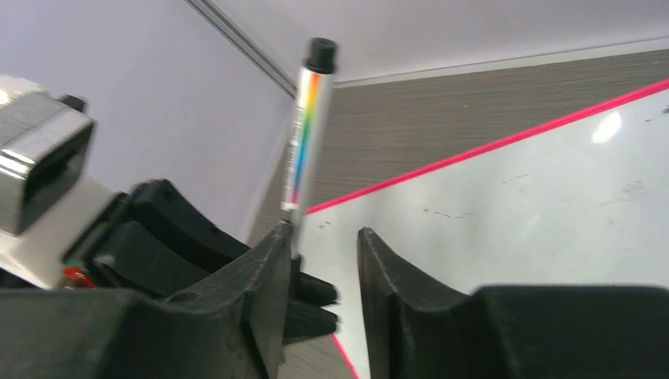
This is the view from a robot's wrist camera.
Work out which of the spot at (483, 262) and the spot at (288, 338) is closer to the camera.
Closer: the spot at (288, 338)
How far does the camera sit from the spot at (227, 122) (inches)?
It's 31.8 inches away.
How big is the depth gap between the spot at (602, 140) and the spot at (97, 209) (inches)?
Just about 3.1 inches.
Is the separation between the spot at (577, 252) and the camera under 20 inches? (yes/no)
yes
